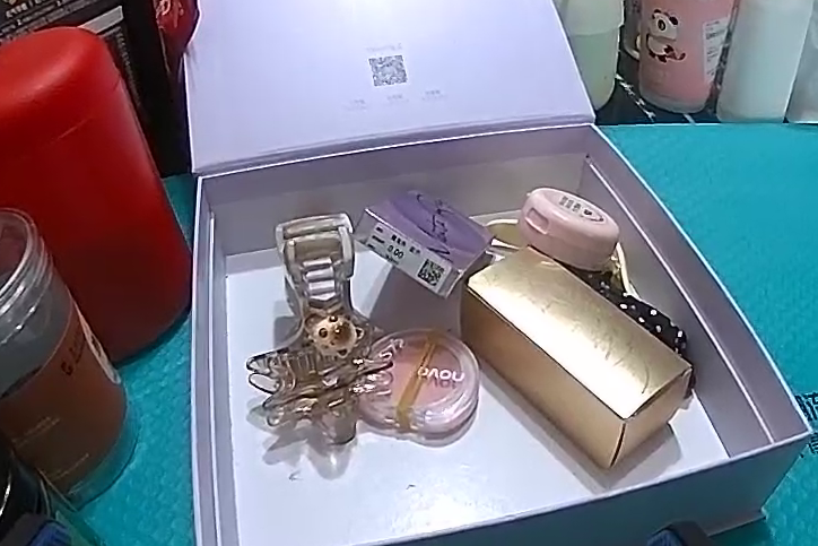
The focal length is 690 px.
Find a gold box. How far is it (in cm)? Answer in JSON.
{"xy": [570, 358], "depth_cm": 26.8}
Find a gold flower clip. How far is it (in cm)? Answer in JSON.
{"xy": [315, 387], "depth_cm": 28.8}
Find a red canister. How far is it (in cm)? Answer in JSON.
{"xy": [62, 188], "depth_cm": 27.2}
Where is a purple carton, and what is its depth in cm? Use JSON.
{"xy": [423, 233], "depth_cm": 30.3}
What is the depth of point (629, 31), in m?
0.531
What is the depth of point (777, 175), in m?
0.404
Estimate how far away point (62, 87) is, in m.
0.257
